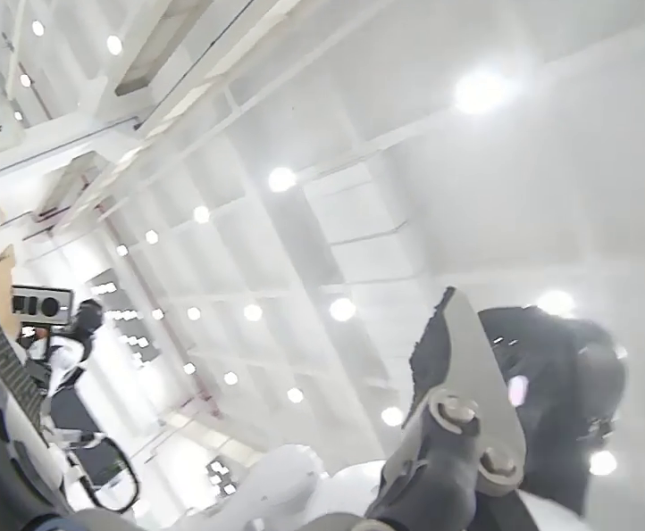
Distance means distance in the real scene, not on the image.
Measured point to point, the spot at pixel (582, 253) and the spot at pixel (281, 473) are 5.16 m apart.
The 3D distance between the spot at pixel (635, 197) and the spot at pixel (227, 311) comes to 5.87 m.
Seen from the camera, the spot at pixel (635, 197) lies at a depth of 4.56 m.
